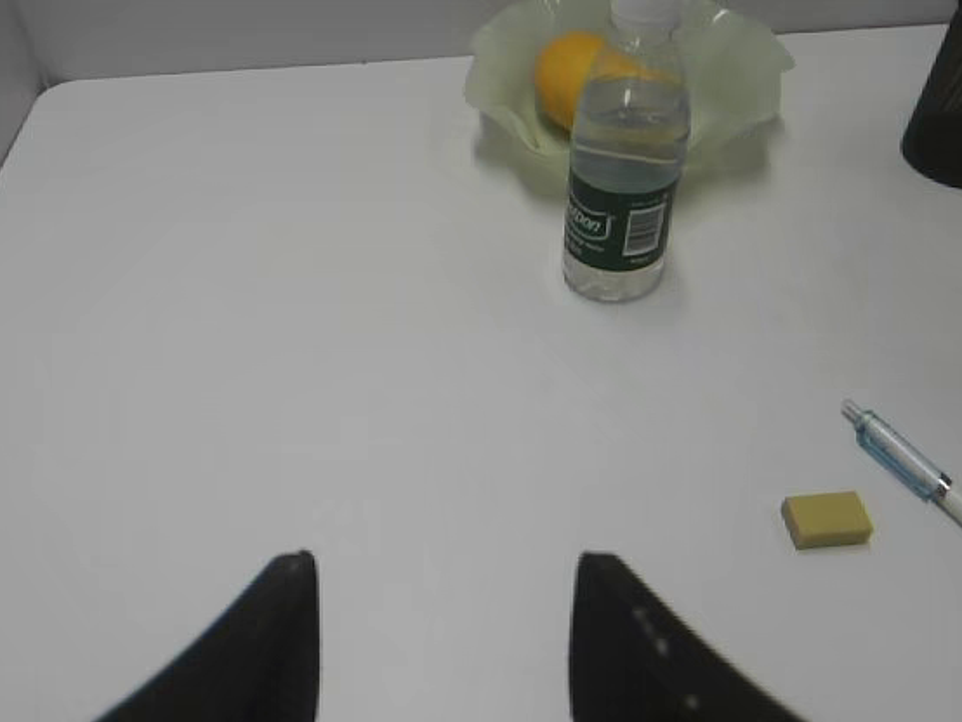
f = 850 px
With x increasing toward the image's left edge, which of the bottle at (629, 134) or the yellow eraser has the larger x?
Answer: The bottle
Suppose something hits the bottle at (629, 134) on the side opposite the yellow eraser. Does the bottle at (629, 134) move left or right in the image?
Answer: Right
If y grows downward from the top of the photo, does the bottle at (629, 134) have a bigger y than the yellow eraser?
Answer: No
